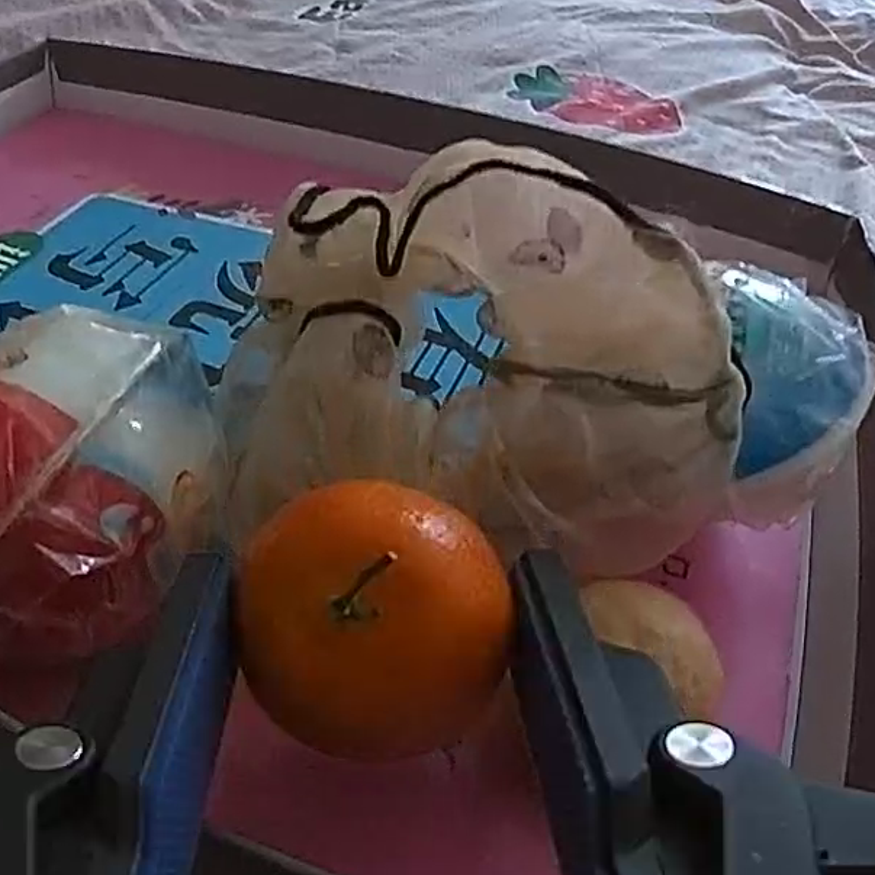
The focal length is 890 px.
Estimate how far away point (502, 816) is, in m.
0.127
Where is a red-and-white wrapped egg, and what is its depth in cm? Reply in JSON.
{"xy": [52, 494], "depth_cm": 12.0}
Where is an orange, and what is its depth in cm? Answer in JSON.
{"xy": [372, 617], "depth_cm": 10.1}
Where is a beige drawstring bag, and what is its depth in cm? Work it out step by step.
Location: (531, 319)
Edge pixels: (248, 333), (742, 378)
Span in the image = √((742 - 248)² + (378 - 333)²) = 496 px
Real span ≈ 8.0 cm
Depth = focal length × real span / span in the image = 890 × 8.0 / 496 = 14.4 cm
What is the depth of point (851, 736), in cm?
12.5
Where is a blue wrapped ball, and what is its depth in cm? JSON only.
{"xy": [800, 363], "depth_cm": 14.1}
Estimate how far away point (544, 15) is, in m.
0.444
